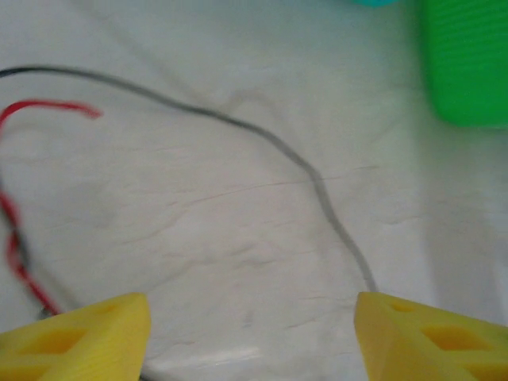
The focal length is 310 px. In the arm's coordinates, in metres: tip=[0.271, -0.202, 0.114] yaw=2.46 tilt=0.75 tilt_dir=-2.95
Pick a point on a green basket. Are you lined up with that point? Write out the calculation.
Green basket: at (464, 32)
Going straight down, the gripper lands at: (164, 269)
Error right in the picture ≈ 0.228 m
Error up in the picture ≈ 0.179 m
Picture right, in the arm's axes = (cos(yaw), sin(yaw)) = (cos(2.46), sin(2.46)) = (-0.777, 0.630)
Picture up, in the arm's axes = (-sin(yaw), cos(yaw)) = (-0.630, -0.777)
Move = error right × picture right + error up × picture up = 0.228 × (-0.777, 0.630) + 0.179 × (-0.630, -0.777) = (-0.290, 0.005) m
Goal = tip + move = (0.271, -0.202) + (-0.290, 0.005) = (-0.019, -0.197) m
Length of the move = √((-0.290)² + 0.005²) = 0.290 m
Lined up (within 0.02 m)? 0.290 ≥ 0.02, so no
